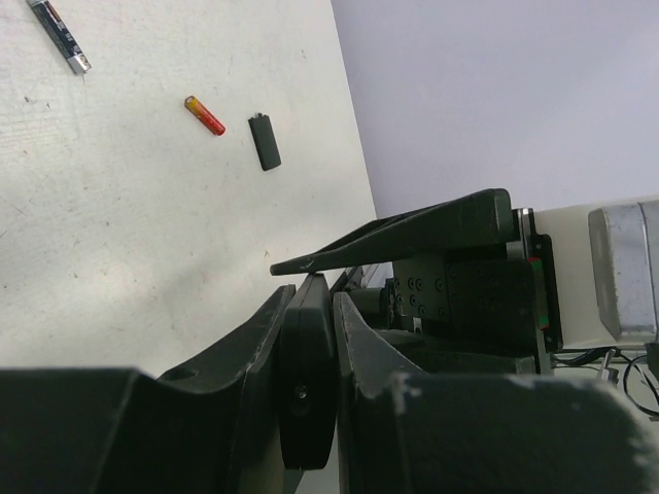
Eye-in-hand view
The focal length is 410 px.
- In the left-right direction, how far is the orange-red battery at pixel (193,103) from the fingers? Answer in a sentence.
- The left/right displacement of the orange-red battery at pixel (193,103) relative to the tool tip is 11.1 centimetres to the left.
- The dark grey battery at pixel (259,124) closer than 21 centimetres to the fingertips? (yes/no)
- no
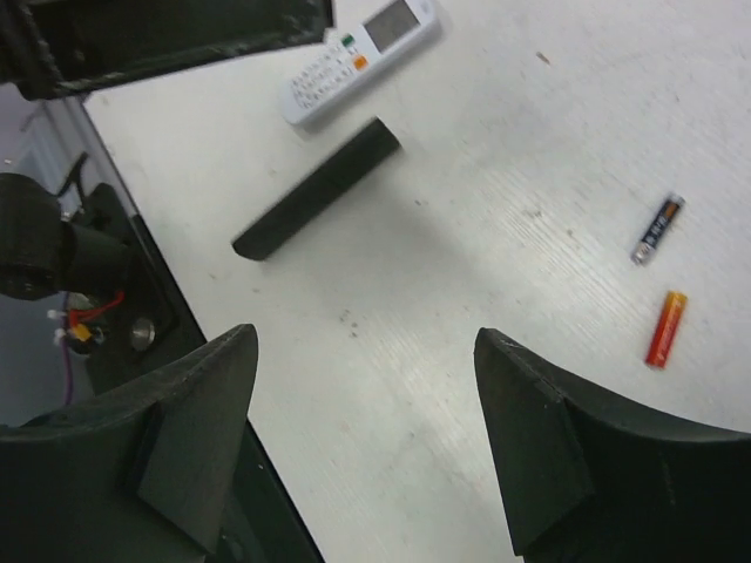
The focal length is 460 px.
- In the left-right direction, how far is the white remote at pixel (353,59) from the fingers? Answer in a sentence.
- The left/right displacement of the white remote at pixel (353,59) relative to the tool tip is 1.2 centimetres to the left.
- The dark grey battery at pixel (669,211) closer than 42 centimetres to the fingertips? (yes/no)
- yes
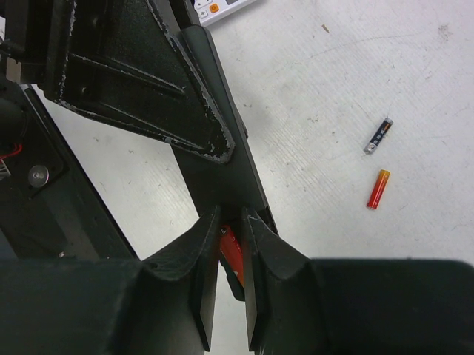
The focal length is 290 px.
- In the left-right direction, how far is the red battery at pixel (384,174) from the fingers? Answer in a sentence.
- The left/right displacement of the red battery at pixel (384,174) relative to the tool tip is 16.1 centimetres to the right.
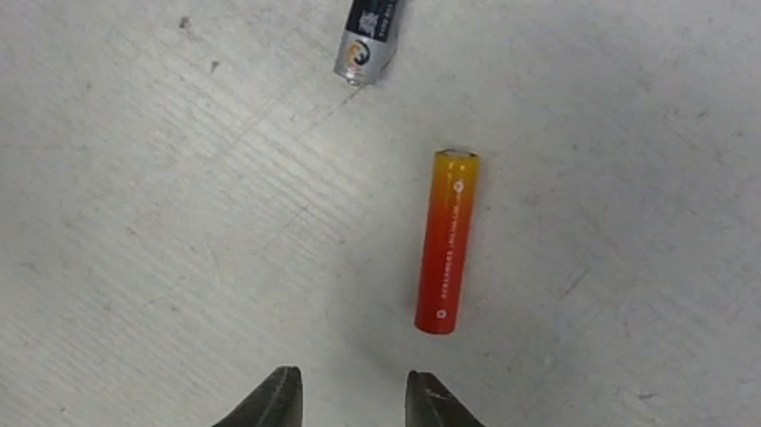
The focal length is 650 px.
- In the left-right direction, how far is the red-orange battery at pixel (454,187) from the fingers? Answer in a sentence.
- The left/right displacement of the red-orange battery at pixel (454,187) relative to the tool tip is 2.3 centimetres to the right.
